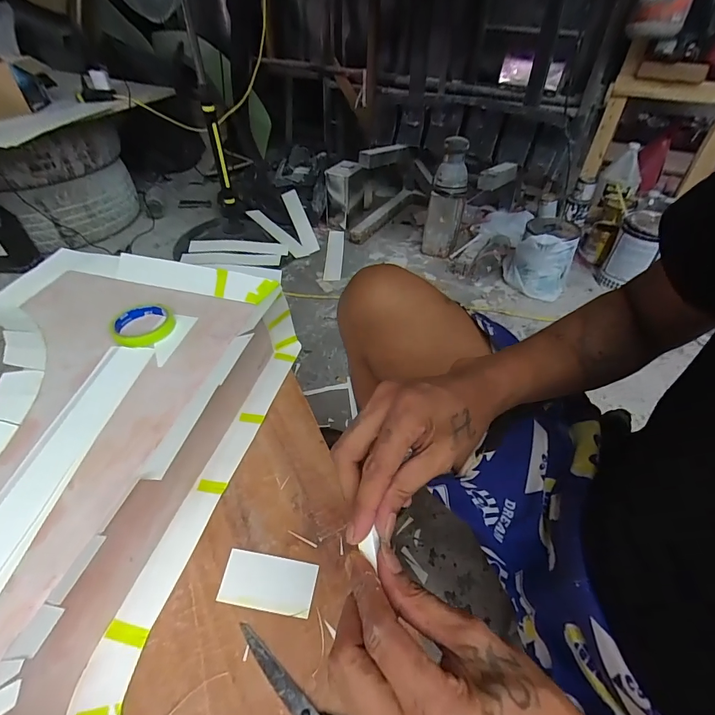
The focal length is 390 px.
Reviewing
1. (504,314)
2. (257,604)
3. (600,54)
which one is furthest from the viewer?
(600,54)

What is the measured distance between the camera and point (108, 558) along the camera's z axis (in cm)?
43.6

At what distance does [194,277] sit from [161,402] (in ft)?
0.895

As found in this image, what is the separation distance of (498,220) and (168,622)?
1599 mm

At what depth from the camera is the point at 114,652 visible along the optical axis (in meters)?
0.432

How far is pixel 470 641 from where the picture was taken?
0.198m

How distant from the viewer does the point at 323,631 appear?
0.445 m

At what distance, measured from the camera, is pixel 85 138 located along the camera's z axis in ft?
4.610

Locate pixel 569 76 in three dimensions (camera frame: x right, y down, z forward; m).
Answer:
(0.793, -1.048, 1.447)

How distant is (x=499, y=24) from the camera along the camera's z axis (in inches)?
51.63

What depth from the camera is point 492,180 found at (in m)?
1.243

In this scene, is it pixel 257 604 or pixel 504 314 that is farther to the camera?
pixel 504 314

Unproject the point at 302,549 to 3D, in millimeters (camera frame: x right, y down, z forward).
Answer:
(-72, 252, 509)

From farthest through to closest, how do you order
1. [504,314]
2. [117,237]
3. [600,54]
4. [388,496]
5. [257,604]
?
[117,237]
[600,54]
[504,314]
[257,604]
[388,496]

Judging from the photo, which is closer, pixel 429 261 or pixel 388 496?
pixel 388 496

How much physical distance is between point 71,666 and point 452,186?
142.0cm

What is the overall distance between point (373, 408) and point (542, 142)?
1.525m

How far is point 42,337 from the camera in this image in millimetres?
599

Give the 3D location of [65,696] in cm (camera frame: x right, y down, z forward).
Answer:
(-28.7, 33.3, 38.1)

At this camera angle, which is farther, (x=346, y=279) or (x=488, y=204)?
(x=488, y=204)

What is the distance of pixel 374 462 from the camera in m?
0.236

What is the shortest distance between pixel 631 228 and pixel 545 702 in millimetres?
1421

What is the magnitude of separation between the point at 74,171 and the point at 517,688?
188.4 centimetres
